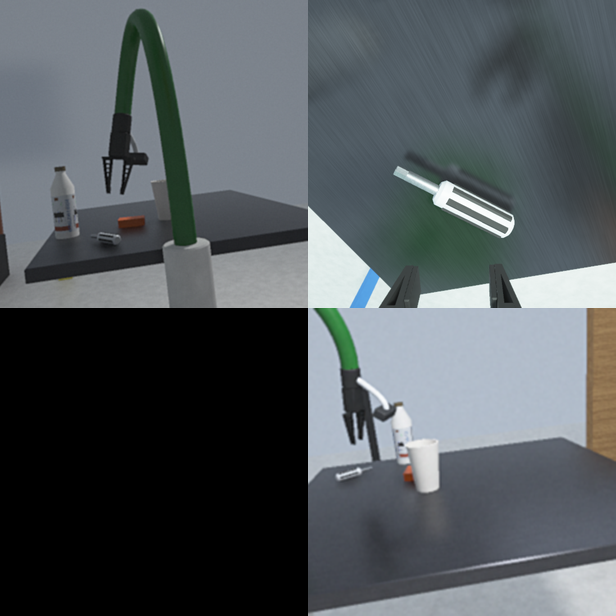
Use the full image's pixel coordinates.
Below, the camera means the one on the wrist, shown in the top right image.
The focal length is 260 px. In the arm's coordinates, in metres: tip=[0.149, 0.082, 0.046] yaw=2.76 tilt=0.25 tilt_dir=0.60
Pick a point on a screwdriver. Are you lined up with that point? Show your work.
Screwdriver: at (464, 204)
Spot straight below the gripper: (482, 149)
Offset right in the image: about -0.013 m
Offset up in the image: about -0.041 m
Image right, in the arm's axes = (cos(yaw), sin(yaw)) = (cos(2.76), sin(2.76)) = (-0.928, 0.372)
Image up, in the arm's axes = (-sin(yaw), cos(yaw)) = (-0.372, -0.928)
Move = offset right * image right + offset up * image up = -0.013 * (-0.928, 0.372) + (-0.041) * (-0.372, -0.928) = (0.027, 0.033) m
Target = tip + move = (0.149, 0.082) + (0.027, 0.033) = (0.176, 0.115) m
Length of the move = sqrt(0.027^2 + 0.033^2) = 0.043 m
Lined up (within 0.02 m)? 0.043 >= 0.02, so no
